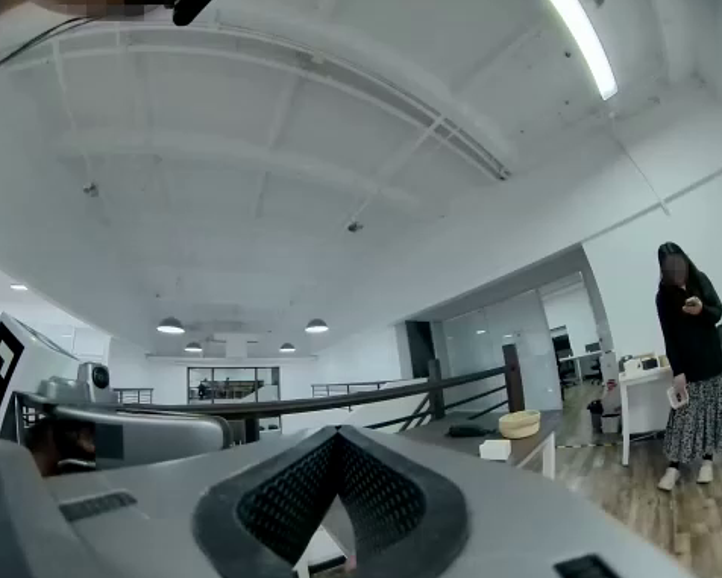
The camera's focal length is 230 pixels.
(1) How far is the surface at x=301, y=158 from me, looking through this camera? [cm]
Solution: 262.5 centimeters
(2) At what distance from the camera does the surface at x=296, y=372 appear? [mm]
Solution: 7684 millimeters
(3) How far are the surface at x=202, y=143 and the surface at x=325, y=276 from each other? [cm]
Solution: 397.5 centimeters
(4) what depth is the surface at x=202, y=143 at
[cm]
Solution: 206.0 centimeters
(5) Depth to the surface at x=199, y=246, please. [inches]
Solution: 148.5 inches
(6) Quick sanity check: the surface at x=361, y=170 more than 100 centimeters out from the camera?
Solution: yes
